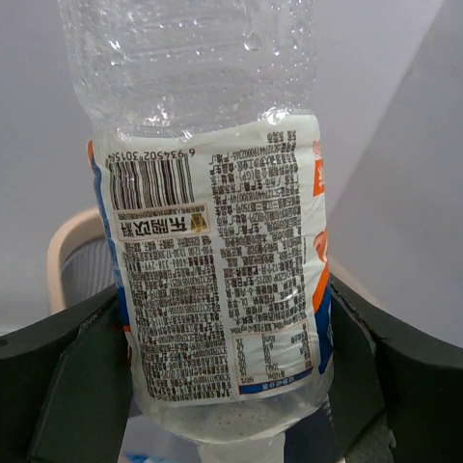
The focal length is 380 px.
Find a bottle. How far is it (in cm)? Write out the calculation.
Location: (184, 82)
Endpoints: (107, 235), (324, 221)
Size in the image = sqrt((324 - 107)**2 + (235 - 221)**2) = 217 px
Actual size ~ 5.4 cm
Depth = focal length * actual size / size in the image = 380 * 5.4 / 217 = 9.5 cm
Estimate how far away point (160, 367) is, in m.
0.096
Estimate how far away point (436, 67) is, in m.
0.506
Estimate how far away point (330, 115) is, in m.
0.543
